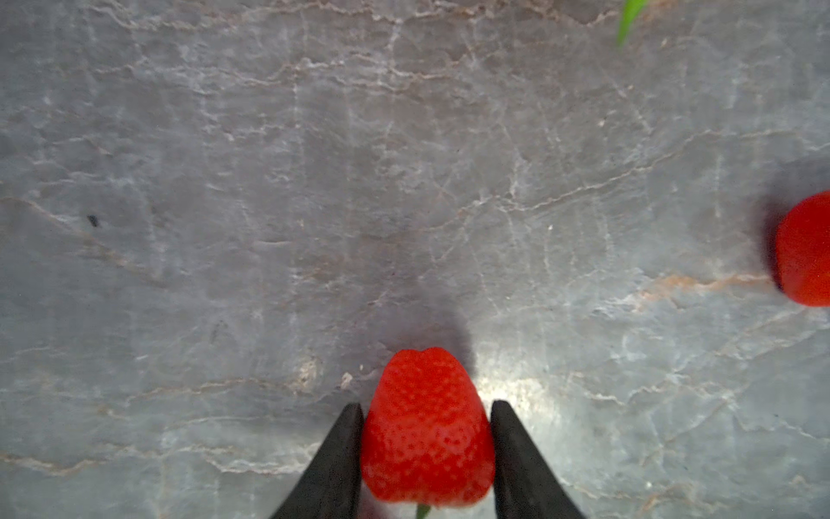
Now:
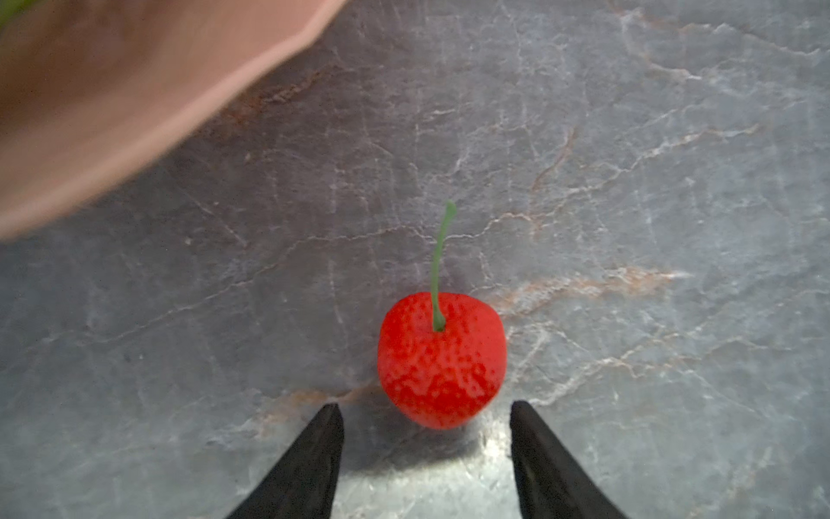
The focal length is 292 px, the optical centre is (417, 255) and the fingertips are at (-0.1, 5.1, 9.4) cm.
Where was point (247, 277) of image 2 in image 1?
[647, 164]
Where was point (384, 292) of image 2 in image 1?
[759, 193]
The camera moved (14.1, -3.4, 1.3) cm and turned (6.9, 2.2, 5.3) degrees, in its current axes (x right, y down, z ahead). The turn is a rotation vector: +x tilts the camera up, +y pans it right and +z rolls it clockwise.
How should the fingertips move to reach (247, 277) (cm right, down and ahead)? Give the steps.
In image 1: (647, 164)
Lens distortion: small
Without the rotation = (647, 164) rotated by (-6.9, -2.2, -5.3) degrees = (615, 184)
Disparity in x = 615 - 247 = 368 px
Pixels from centre = 615 - 417 = 198 px
Depth = (focal length * move right - pixels from centre * move ahead) / disparity = (292 * 14.1 - 198 * 1.3) / 368 = (4117.2 - 257.4) / 368 = 3859.8 / 368 = 10.5 cm
Right of the camera = (x - centre x) * depth / focal length = (247 - 417) * 10.5 / 292 = -6.1 cm
Down from the camera = (y - centre y) * depth / focal length = (277 - 255) * 10.5 / 292 = 0.8 cm
Offset = (right, down, depth) - fingertips = (-6.1, 0.8, 10.5) - (-0.1, 5.1, 9.4) = (-6.0, -4.3, 1.1) cm
Is that point where the fingertips would close? no
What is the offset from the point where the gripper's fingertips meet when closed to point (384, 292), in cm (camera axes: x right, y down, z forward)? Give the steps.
In image 1: (759, 193)
Lens distortion: small
Without the rotation = (759, 193) rotated by (-6.9, -2.2, -5.3) degrees = (721, 202)
Disparity in x = 721 - 384 = 337 px
Pixels from centre = 721 - 417 = 304 px
Depth = (focal length * move right - pixels from centre * move ahead) / disparity = (292 * 14.1 - 304 * 1.3) / 337 = (4117.2 - 395.2) / 337 = 3722 / 337 = 11.0 cm
Right of the camera = (x - centre x) * depth / focal length = (384 - 417) * 11.0 / 292 = -1.2 cm
Down from the camera = (y - centre y) * depth / focal length = (292 - 255) * 11.0 / 292 = 1.4 cm
Offset = (right, down, depth) - fingertips = (-1.2, 1.4, 11.0) - (-0.1, 5.1, 9.4) = (-1.1, -3.7, 1.6) cm
Is that point where the fingertips would close? no
